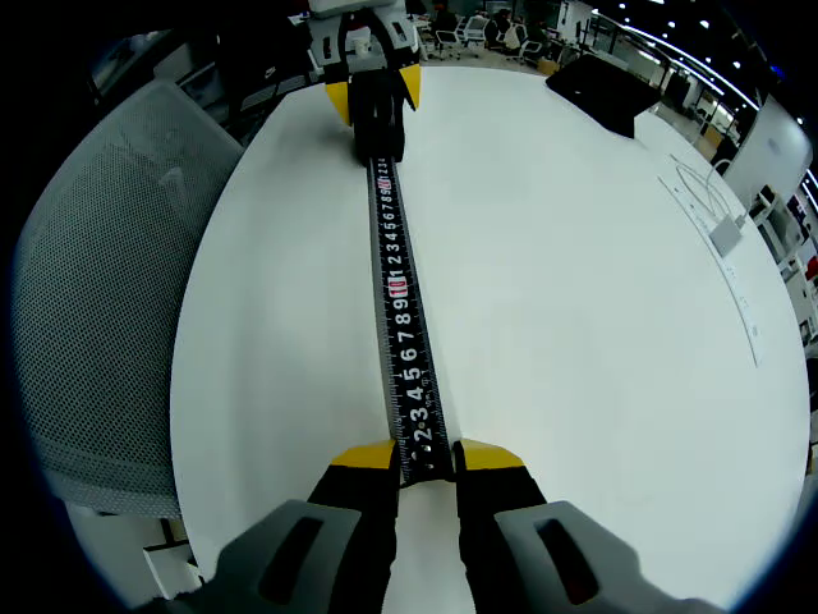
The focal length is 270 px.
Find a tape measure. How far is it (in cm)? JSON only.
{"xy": [410, 380], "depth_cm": 13.1}
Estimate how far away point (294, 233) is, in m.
0.189
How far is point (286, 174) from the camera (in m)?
0.229
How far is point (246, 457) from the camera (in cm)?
11.9
